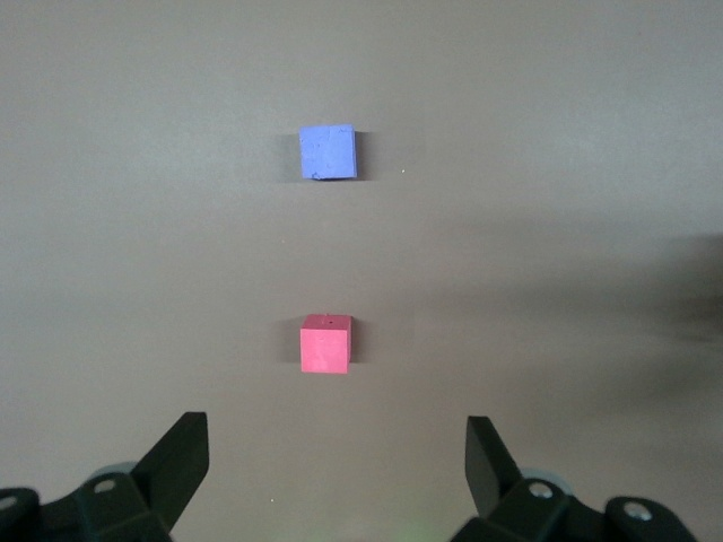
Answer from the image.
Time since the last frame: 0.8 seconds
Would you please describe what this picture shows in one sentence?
A blue cube and a pink cube sit apart on a plain grey surface, with two black gripper fingers visible at the bottom of the view.

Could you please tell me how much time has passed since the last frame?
It has been 0.8 seconds since the last frame.

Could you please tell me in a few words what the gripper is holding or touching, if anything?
Nothing; it's open and empty

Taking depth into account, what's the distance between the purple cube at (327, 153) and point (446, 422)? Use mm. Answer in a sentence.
The distance is about 413mm.

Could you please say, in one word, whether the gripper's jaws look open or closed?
Open

